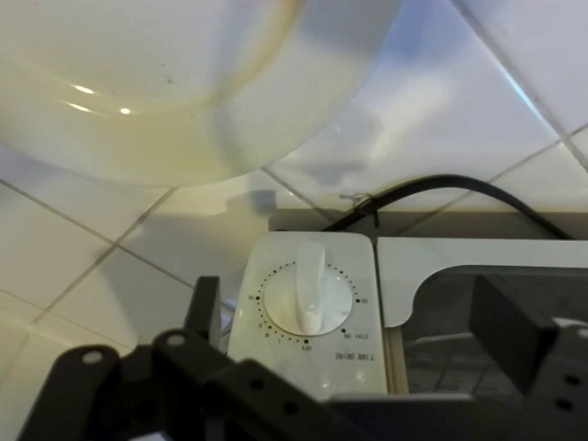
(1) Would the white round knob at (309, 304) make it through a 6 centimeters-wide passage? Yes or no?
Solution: yes
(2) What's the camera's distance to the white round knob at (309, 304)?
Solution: 19.1 centimeters
